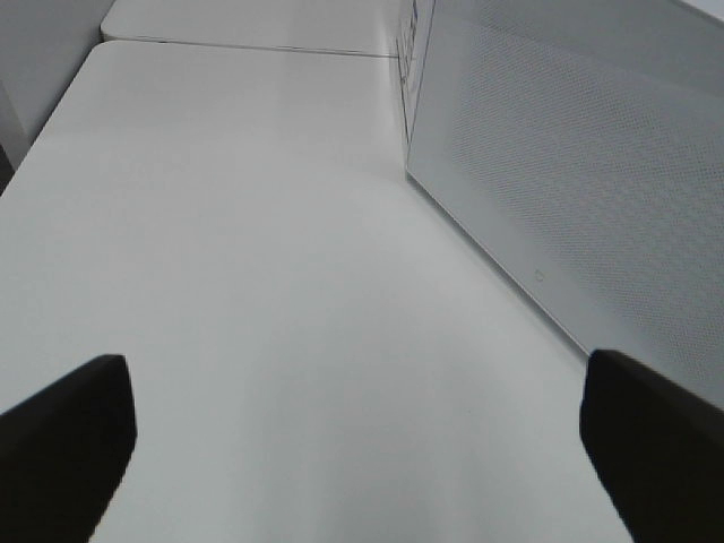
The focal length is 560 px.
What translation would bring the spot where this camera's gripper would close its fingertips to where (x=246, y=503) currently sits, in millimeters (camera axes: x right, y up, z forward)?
(-61, -106, 181)

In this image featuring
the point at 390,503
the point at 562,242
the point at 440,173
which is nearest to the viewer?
the point at 390,503

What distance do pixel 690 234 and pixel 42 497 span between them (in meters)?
0.285

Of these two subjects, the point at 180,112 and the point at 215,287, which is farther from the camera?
the point at 180,112

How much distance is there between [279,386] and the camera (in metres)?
0.350

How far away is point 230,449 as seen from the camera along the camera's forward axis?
0.322 metres

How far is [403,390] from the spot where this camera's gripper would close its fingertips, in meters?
0.241

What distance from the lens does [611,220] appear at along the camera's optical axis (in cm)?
31.5

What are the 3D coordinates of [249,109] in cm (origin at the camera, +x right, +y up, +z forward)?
(-10.9, 13.6, 55.3)

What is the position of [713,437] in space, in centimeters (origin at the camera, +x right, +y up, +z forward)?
(5.3, -2.8, 8.4)

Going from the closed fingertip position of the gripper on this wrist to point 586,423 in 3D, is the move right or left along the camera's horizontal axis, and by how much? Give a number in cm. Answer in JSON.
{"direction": "right", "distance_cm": 4.9}

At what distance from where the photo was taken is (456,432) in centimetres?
33.6

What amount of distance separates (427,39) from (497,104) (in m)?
0.087

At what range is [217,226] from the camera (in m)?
0.442

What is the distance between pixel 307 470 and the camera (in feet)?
1.037

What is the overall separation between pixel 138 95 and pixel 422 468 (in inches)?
17.51

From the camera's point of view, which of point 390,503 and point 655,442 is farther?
point 390,503

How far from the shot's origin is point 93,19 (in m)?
0.622

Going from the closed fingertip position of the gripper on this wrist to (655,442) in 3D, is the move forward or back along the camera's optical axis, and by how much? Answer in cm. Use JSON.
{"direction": "back", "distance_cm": 2.4}

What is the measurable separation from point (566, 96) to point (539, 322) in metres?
0.159

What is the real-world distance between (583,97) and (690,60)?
0.204ft

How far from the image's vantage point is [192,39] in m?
0.636

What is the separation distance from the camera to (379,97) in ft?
1.893

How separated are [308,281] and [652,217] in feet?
0.743

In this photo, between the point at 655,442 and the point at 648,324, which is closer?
the point at 655,442

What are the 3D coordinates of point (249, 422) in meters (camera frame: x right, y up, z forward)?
(-0.066, -0.104, 0.333)

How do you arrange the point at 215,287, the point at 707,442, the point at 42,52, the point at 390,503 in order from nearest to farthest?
the point at 707,442
the point at 390,503
the point at 215,287
the point at 42,52
